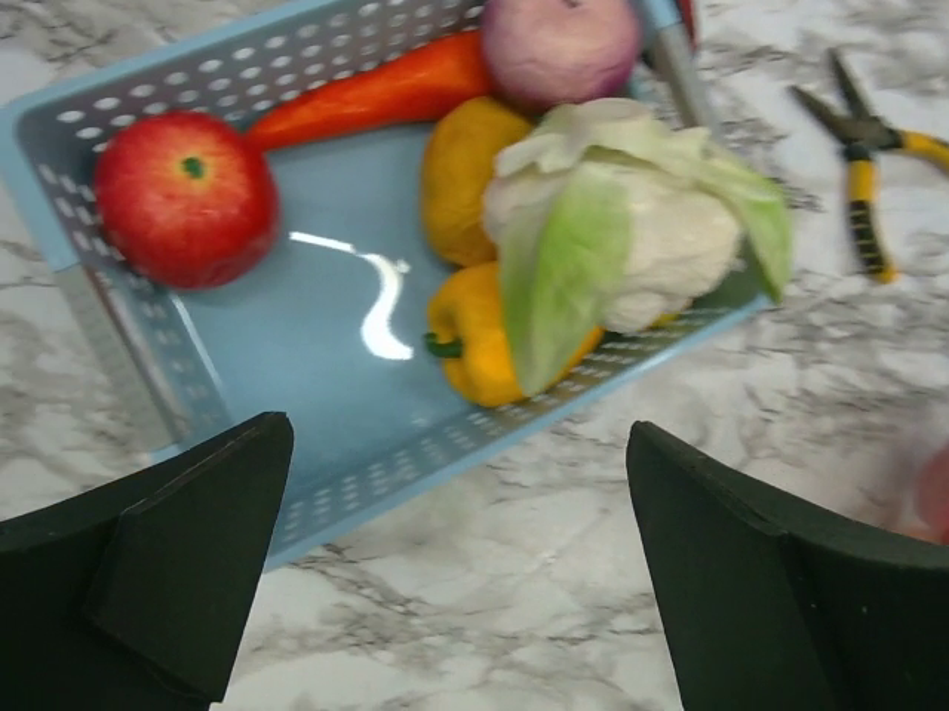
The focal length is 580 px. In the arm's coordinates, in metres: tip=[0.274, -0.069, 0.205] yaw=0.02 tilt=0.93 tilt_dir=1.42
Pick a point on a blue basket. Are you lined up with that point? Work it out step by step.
Blue basket: at (223, 74)
Going straight down, the gripper lands at: (395, 406)
Gap right in the picture ≈ -0.082 m
Gap up in the picture ≈ 0.150 m
Picture right, in the arm's axes = (cos(yaw), sin(yaw)) = (cos(0.02), sin(0.02)) = (1.000, 0.020)
Picture up, in the arm's axes = (-sin(yaw), cos(yaw)) = (-0.020, 1.000)
Move = gap right × picture right + gap up × picture up = -0.082 × (1.000, 0.020) + 0.150 × (-0.020, 1.000) = (-0.085, 0.148) m
New position = tip + move = (0.274, -0.069) + (-0.085, 0.148) = (0.189, 0.079) m
Length of the move = √((-0.085)² + 0.148²) = 0.171 m
Lined up (within 0.02 m)? 0.171 ≥ 0.02, so no
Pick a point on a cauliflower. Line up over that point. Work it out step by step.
Cauliflower: at (653, 252)
Going straight down, the gripper lands at: (395, 406)
Gap right in the picture ≈ 0.079 m
Gap up in the picture ≈ 0.059 m
Picture right, in the arm's axes = (cos(yaw), sin(yaw)) = (cos(0.02), sin(0.02)) = (1.000, 0.020)
Picture up, in the arm's axes = (-sin(yaw), cos(yaw)) = (-0.020, 1.000)
Move = gap right × picture right + gap up × picture up = 0.079 × (1.000, 0.020) + 0.059 × (-0.020, 1.000) = (0.078, 0.061) m
New position = tip + move = (0.274, -0.069) + (0.078, 0.061) = (0.352, -0.008) m
Length of the move = √(0.078² + 0.061²) = 0.099 m
Lined up before moving (within 0.02 m)? 0.099 ≥ 0.02, so no
